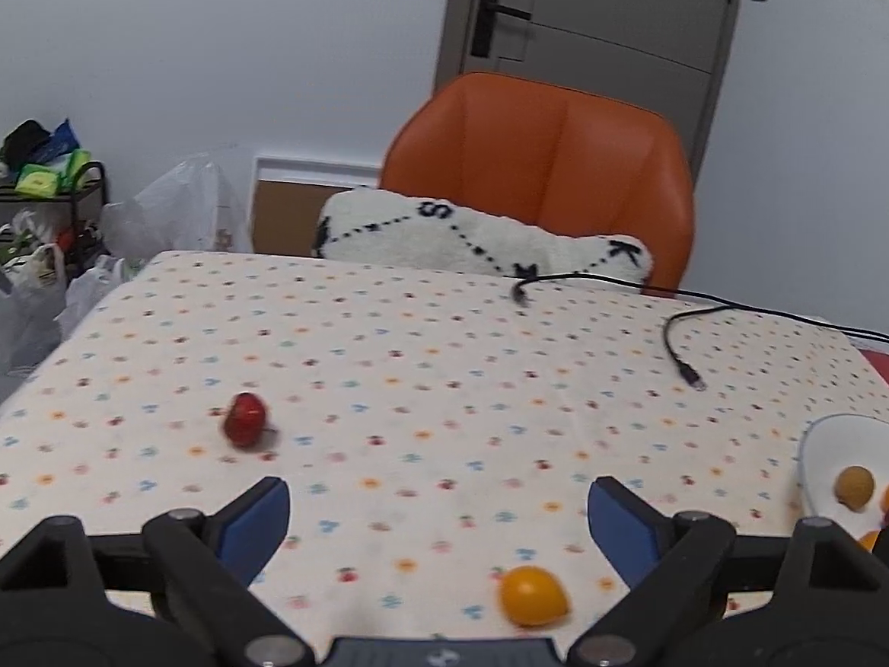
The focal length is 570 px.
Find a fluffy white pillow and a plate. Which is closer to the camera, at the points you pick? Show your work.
Fluffy white pillow: at (486, 235), depth ≈ 76.8 cm
Plate: at (829, 445), depth ≈ 29.1 cm
Compare the depths: 29.1 < 76.8
Closer to the camera: plate
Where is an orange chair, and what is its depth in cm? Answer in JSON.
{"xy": [547, 155], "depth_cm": 83.6}
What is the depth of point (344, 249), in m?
0.756
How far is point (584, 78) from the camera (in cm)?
148.5
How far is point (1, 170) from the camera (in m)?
1.276
